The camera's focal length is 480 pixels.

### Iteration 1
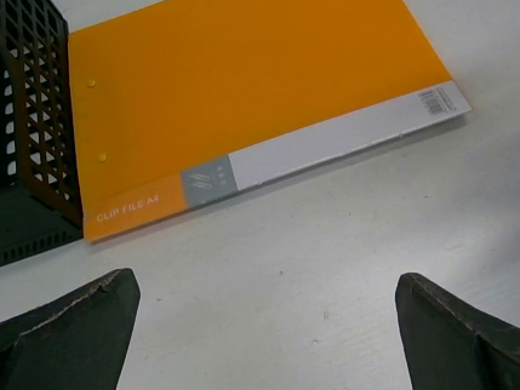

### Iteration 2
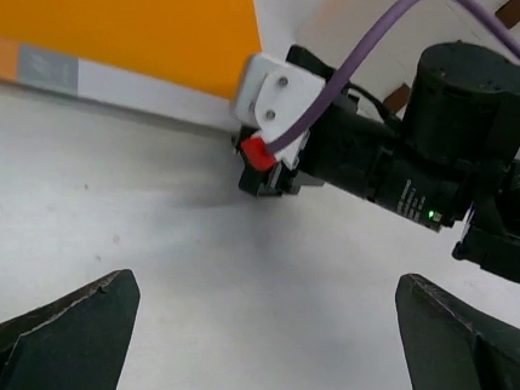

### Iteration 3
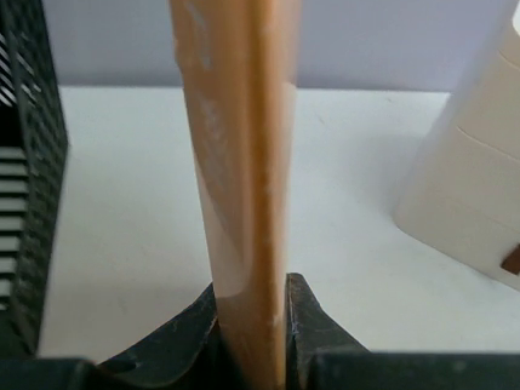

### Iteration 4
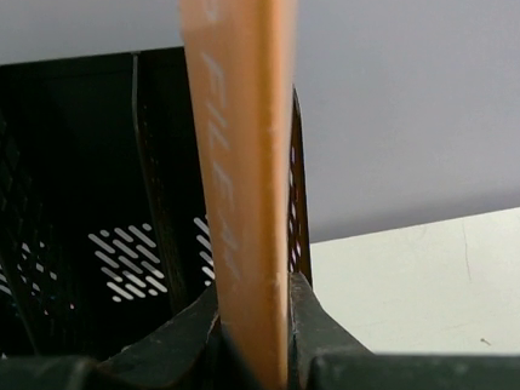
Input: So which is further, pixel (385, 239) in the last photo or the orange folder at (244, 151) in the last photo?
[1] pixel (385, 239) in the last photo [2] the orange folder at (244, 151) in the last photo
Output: 1
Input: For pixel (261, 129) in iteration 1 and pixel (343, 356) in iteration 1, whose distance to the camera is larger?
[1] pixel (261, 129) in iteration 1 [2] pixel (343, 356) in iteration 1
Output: 1
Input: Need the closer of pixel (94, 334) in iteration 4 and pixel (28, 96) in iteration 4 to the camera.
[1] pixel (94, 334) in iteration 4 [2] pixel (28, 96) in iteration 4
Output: 2
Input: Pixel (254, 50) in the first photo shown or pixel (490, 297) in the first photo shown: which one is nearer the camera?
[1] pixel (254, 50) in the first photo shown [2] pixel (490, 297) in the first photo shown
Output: 2
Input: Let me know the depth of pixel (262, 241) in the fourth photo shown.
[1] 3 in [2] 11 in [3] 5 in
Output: 1
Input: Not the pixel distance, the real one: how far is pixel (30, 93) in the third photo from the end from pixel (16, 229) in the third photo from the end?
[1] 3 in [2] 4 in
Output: 2
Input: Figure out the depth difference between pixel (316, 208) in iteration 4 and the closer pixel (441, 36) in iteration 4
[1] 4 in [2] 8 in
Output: 1
